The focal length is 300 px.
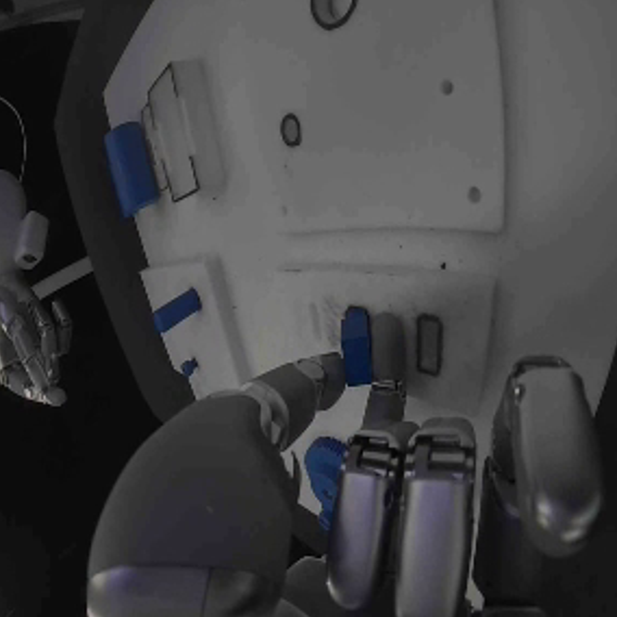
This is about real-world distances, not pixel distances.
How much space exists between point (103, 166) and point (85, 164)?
89 mm

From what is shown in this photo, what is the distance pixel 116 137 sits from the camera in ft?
0.661

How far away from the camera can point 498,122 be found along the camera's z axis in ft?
0.255

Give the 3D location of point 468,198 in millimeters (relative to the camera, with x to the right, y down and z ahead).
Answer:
(54, -32, 92)

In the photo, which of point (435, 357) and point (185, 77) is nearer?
point (435, 357)

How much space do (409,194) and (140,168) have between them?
0.213m

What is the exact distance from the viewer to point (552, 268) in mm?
84

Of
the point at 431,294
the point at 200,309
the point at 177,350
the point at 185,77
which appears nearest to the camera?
the point at 431,294

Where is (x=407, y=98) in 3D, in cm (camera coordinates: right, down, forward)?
(3.3, -6.1, 9.4)

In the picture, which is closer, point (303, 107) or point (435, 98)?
point (435, 98)

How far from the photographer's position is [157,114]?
0.172 metres

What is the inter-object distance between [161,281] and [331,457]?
20.2 cm

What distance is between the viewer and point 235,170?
0.172 metres

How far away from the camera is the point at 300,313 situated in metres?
0.166

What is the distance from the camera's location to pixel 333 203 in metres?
0.129

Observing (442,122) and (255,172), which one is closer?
(442,122)

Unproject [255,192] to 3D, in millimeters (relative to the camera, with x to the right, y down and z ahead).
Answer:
(-30, -54, 168)

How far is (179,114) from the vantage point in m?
0.160

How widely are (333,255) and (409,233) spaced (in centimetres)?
4.2

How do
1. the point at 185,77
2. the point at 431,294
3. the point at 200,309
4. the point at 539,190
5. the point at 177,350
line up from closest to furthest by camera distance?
the point at 539,190
the point at 431,294
the point at 185,77
the point at 200,309
the point at 177,350

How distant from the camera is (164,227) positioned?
0.253 m

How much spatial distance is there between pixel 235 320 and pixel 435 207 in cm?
16.6

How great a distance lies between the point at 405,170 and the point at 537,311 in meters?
0.065
